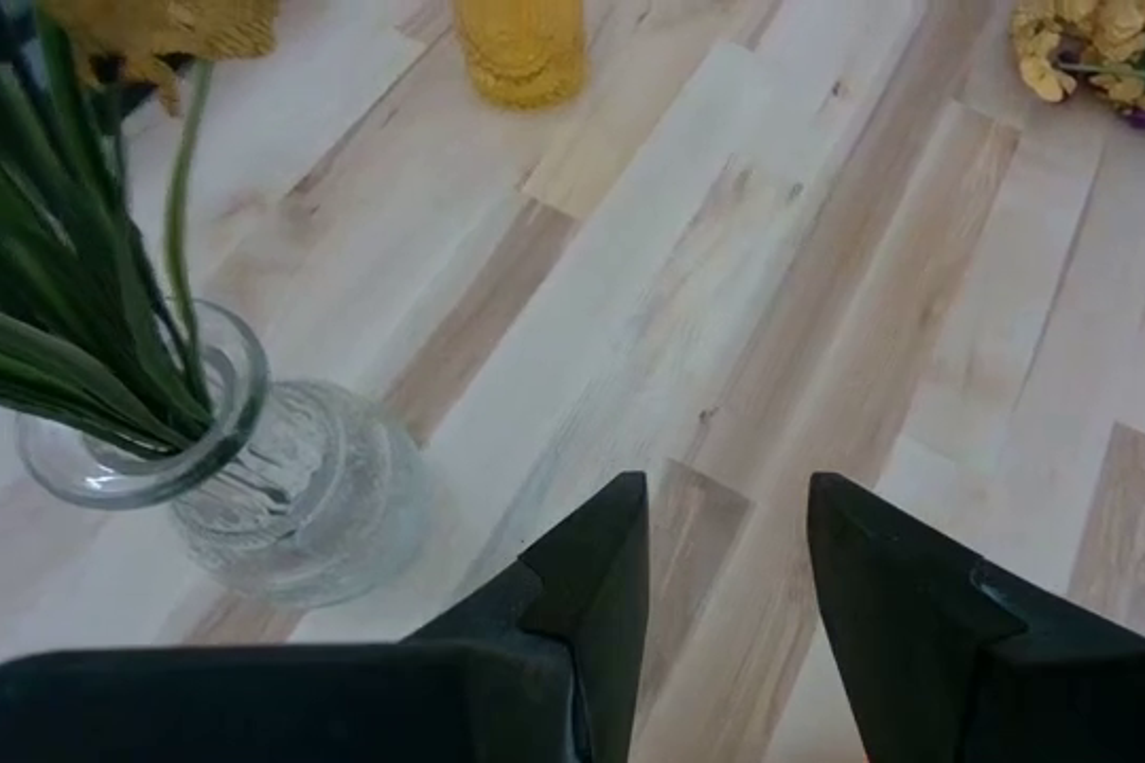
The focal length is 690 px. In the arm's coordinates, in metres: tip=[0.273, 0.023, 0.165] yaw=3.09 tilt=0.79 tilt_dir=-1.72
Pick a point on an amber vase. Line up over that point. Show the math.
Amber vase: pixel (520, 34)
Where the gripper would land: (649, 626)
Error right in the picture ≈ -0.068 m
Error up in the picture ≈ 0.258 m
Picture right, in the arm's axes = (cos(yaw), sin(yaw)) = (cos(3.09), sin(3.09)) = (-0.999, 0.052)
Picture up, in the arm's axes = (-sin(yaw), cos(yaw)) = (-0.052, -0.999)
Move = error right × picture right + error up × picture up = -0.068 × (-0.999, 0.052) + 0.258 × (-0.052, -0.999) = (0.055, -0.261) m
New position = tip + move = (0.273, 0.023) + (0.055, -0.261) = (0.328, -0.238) m
Length of the move = √(0.055² + (-0.261)²) = 0.267 m
Lined up already (within 0.02 m)? 0.267 ≥ 0.02, so no
